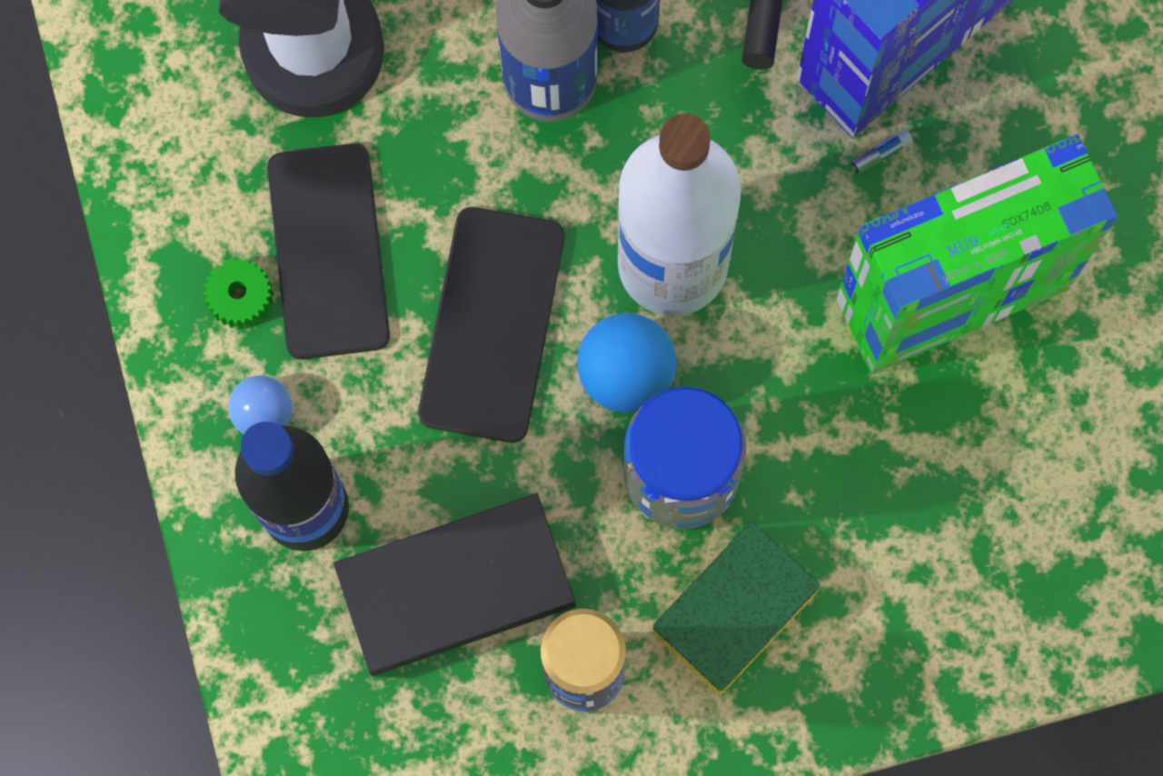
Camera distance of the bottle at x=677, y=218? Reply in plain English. From where the picture was taken, the bottle at x=677, y=218 is about 1.79 m away.
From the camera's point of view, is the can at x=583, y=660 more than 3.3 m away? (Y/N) N.
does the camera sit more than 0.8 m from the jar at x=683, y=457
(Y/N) Y.
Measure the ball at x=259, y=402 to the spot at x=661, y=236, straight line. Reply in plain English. The distance from the ball at x=259, y=402 to the spot at x=661, y=236 is 0.31 m.
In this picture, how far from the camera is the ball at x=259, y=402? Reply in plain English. Seen from the camera, the ball at x=259, y=402 lies at a depth of 1.94 m.
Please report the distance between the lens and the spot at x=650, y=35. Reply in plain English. The estimated depth of the spot at x=650, y=35 from the camera is 2.02 m.
